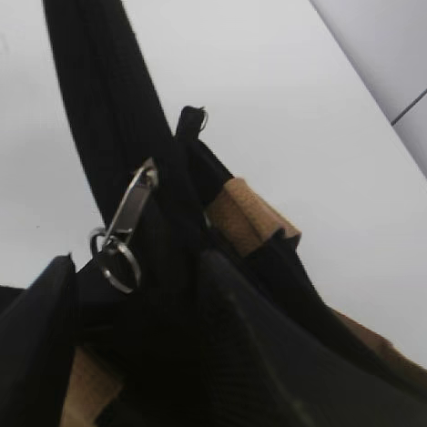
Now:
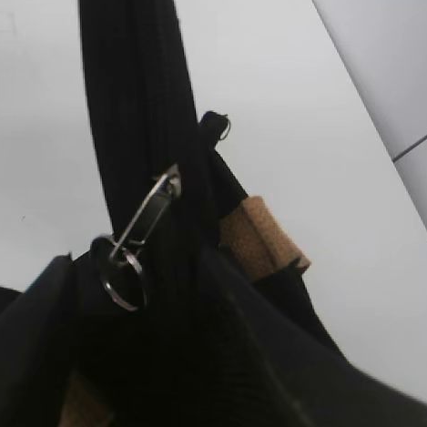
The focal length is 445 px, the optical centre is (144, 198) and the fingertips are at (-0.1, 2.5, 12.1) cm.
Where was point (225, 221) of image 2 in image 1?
[213, 204]
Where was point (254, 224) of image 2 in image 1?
[237, 203]
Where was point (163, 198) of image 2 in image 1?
[142, 189]
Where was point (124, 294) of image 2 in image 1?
[121, 278]
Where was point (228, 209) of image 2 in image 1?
[215, 193]
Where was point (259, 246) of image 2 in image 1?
[245, 223]
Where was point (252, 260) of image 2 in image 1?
[242, 237]
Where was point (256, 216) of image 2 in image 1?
[238, 196]
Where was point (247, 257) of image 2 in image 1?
[237, 235]
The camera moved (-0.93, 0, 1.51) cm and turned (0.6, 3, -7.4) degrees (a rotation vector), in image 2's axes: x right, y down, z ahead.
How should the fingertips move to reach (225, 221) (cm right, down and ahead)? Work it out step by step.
Same point in image 1: (213, 204)
Lens distortion: small
Without the rotation = (213, 204) rotated by (-0.6, -3, 7.4) degrees = (188, 216)
Parallax in x = 188 − 225 = -37 px
Pixels from centre = 188 − 144 = 44 px
Depth = (focal length × move right − pixels from centre × move ahead) ÷ parallax = (445 × (-0.93) − 44 × 1.51) ÷ (-37) = (-413.85 − 66.44) ÷ (-37) = -480.29 ÷ (-37) = 13.0 cm
Right of the camera = (x − centre x) × depth ÷ focal length = (225 − 144) × 13.0 ÷ 445 = 2.4 cm
Down from the camera = (y − centre y) × depth ÷ focal length = (221 − 198) × 13.0 ÷ 445 = 0.7 cm
Offset = (right, down, depth) − fingertips = (2.4, 0.7, 13.0) − (-0.1, 2.5, 12.1) = (2.5, -1.8, 0.9) cm
Between the fingers? no
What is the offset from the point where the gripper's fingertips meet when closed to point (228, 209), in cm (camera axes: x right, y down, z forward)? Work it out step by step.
Same point in image 1: (215, 193)
Lens distortion: small
Without the rotation = (215, 193) rotated by (-0.6, -3, 7.4) degrees = (191, 205)
Parallax in x = 191 − 228 = -37 px
Pixels from centre = 191 − 144 = 47 px
Depth = (focal length × move right − pixels from centre × move ahead) ÷ parallax = (445 × (-0.93) − 47 × 1.51) ÷ (-37) = (-413.85 − 70.97) ÷ (-37) = -484.82 ÷ (-37) = 13.1 cm
Right of the camera = (x − centre x) × depth ÷ focal length = (228 − 144) × 13.1 ÷ 445 = 2.5 cm
Down from the camera = (y − centre y) × depth ÷ focal length = (209 − 198) × 13.1 ÷ 445 = 0.3 cm
Offset = (right, down, depth) − fingertips = (2.5, 0.3, 13.1) − (-0.1, 2.5, 12.1) = (2.6, -2.2, 1.0) cm
Between the fingers? no
